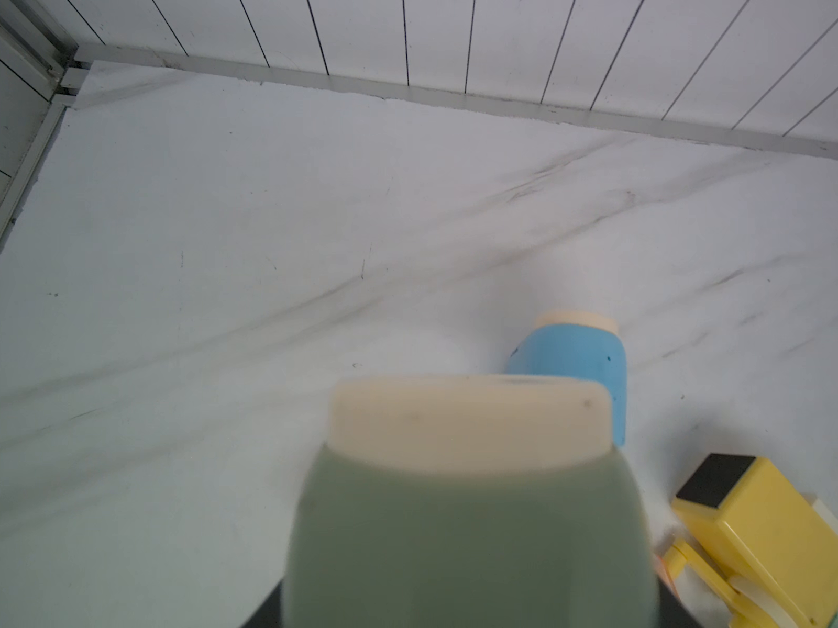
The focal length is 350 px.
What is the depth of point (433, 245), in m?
0.278
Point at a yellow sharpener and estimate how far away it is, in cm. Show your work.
Location: (787, 563)
Endpoints: (720, 597), (804, 497)
Size in pixels = sqrt((804 - 720)**2 + (597 - 497)**2) = 131 px
Real size ~ 7.4 cm
Distance from the camera = focal length * real size / size in pixels = 350 * 7.4 / 131 = 19.8 cm
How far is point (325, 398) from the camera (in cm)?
24.1
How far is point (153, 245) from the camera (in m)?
0.259
